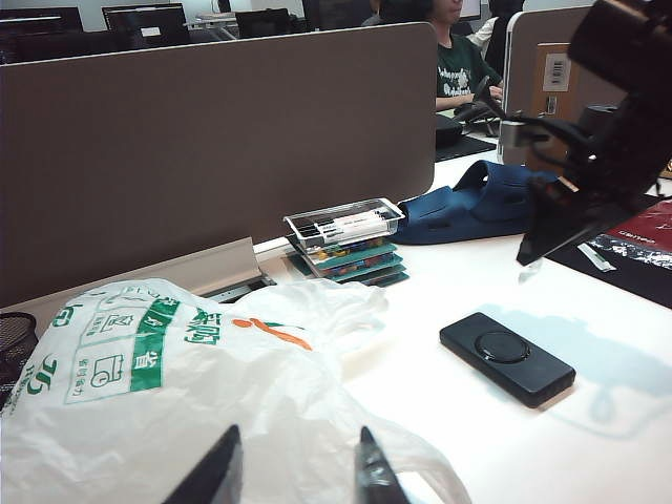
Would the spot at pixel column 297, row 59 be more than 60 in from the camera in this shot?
no

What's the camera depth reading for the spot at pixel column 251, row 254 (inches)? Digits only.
30.8

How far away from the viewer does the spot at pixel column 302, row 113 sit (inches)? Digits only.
30.8

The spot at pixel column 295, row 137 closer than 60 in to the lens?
yes

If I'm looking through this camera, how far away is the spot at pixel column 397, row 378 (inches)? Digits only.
20.8

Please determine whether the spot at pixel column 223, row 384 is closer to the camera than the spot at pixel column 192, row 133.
yes

